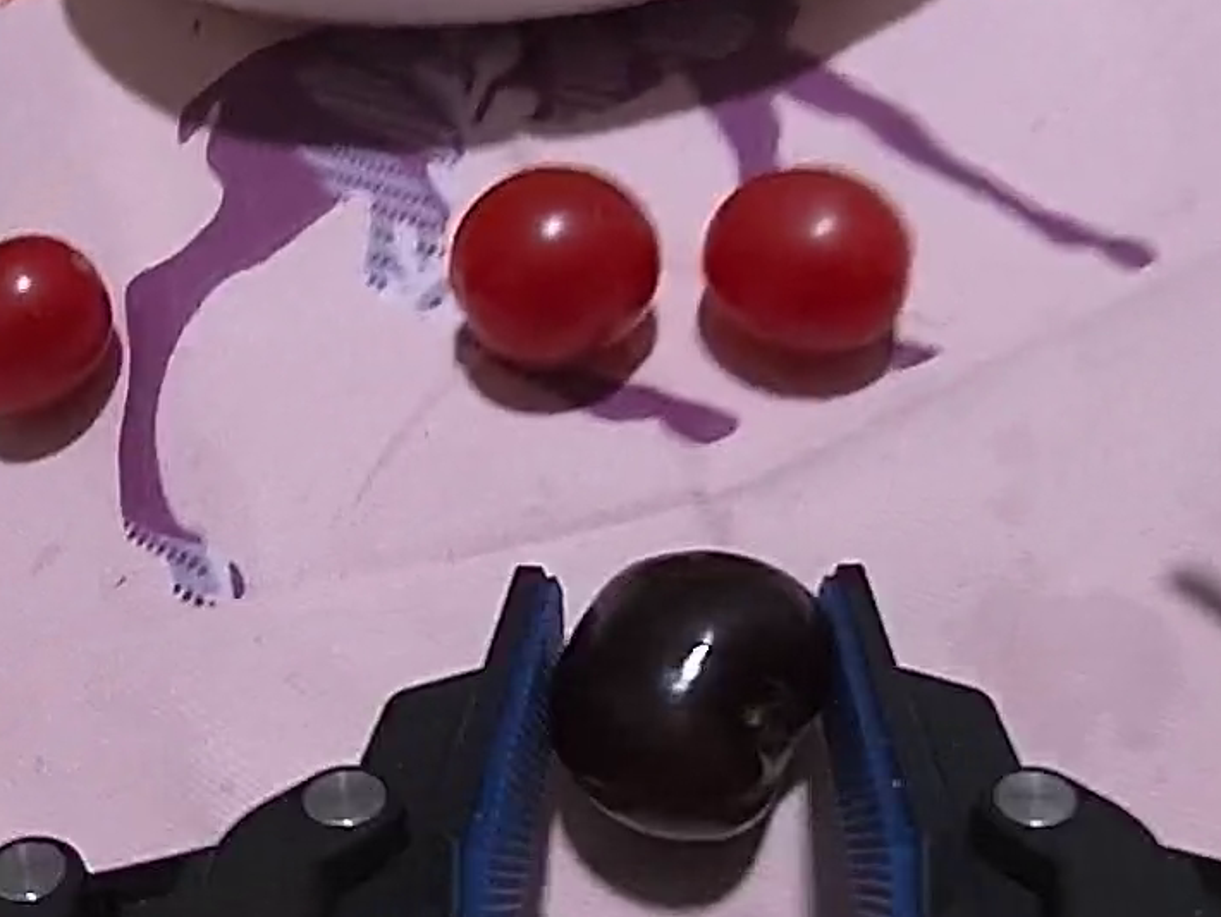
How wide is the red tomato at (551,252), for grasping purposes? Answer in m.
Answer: ~0.030 metres
